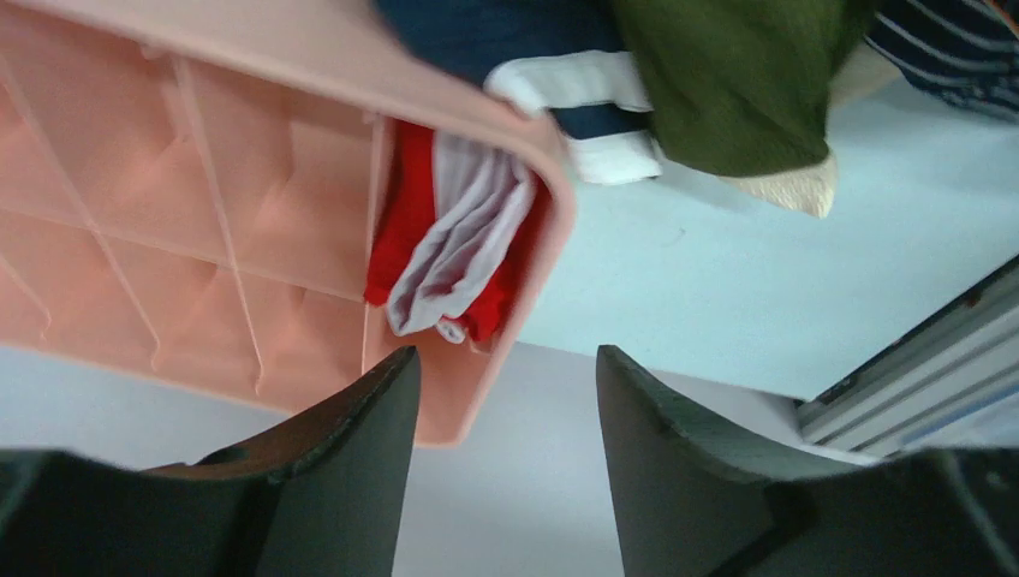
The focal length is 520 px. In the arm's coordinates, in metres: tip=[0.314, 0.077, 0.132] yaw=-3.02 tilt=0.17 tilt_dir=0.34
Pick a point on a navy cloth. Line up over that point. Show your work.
Navy cloth: pixel (946, 39)
Going straight down, the gripper lands at: (529, 244)
Offset right in the picture ≈ 0.105 m
Offset up in the picture ≈ 0.063 m
Picture right, in the arm's axes = (cos(yaw), sin(yaw)) = (cos(-3.02), sin(-3.02)) = (-0.993, -0.121)
Picture up, in the arm's axes = (-sin(yaw), cos(yaw)) = (0.121, -0.993)
Move = offset right × picture right + offset up × picture up = 0.105 × (-0.993, -0.121) + 0.063 × (0.121, -0.993) = (-0.097, -0.075) m
New position = tip + move = (0.314, 0.077) + (-0.097, -0.075) = (0.217, 0.002) m
Distance to move = √((-0.097)² + (-0.075)²) = 0.123 m
Already lined up (within 0.02 m)? 0.123 ≥ 0.02, so no
